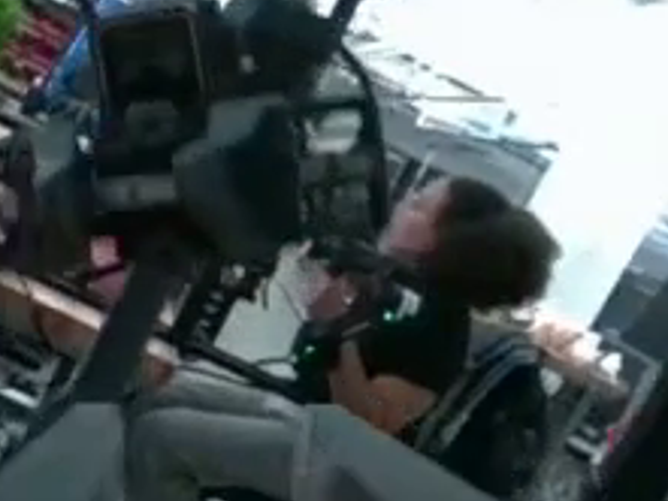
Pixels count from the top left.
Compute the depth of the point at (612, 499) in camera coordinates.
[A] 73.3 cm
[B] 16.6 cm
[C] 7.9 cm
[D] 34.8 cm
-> [A]
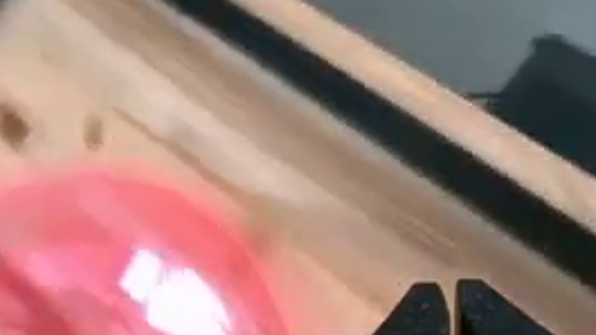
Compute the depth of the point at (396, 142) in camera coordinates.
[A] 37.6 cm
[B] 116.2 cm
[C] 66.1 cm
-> [A]
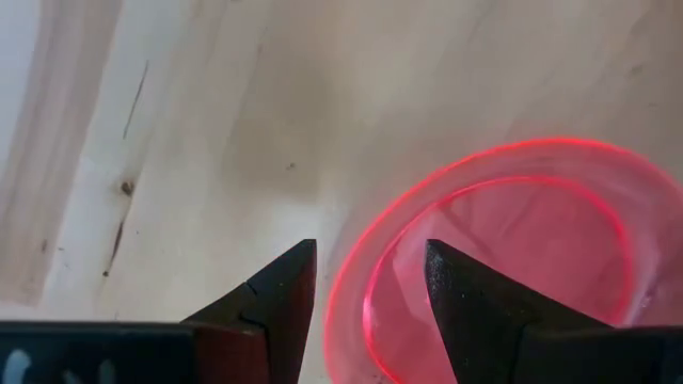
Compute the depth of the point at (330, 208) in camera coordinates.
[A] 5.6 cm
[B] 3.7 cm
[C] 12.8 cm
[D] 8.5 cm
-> [C]
